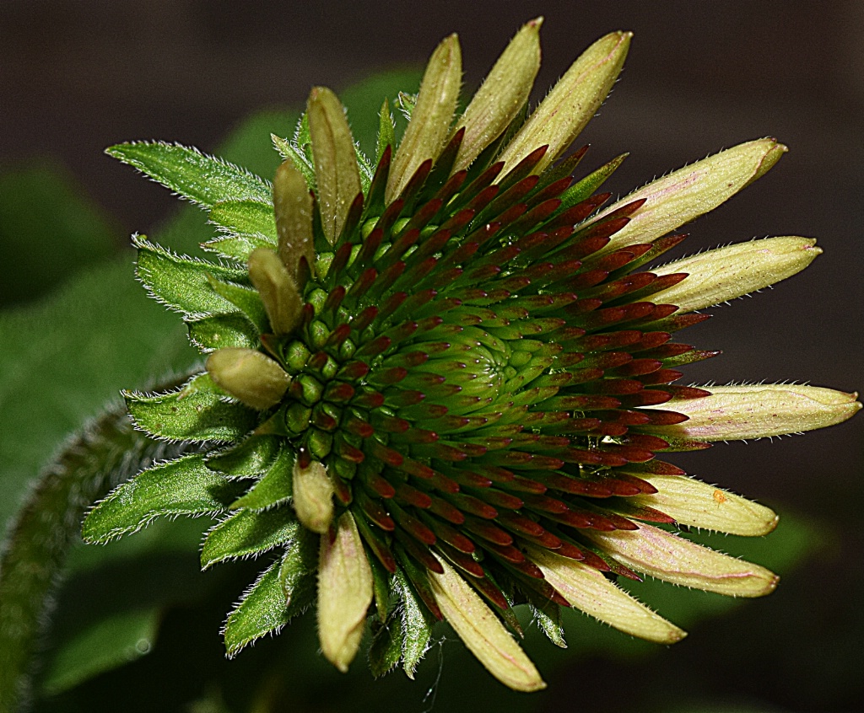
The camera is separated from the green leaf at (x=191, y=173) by 91 millimetres.
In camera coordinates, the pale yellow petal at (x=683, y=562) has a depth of 88 millimetres.
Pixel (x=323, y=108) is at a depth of 82 millimetres.
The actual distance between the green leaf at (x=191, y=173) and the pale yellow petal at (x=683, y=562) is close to 36 millimetres.
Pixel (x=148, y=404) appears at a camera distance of 87 millimetres.
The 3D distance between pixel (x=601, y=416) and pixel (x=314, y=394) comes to 17 millimetres.
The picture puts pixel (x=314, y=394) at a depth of 86 millimetres.
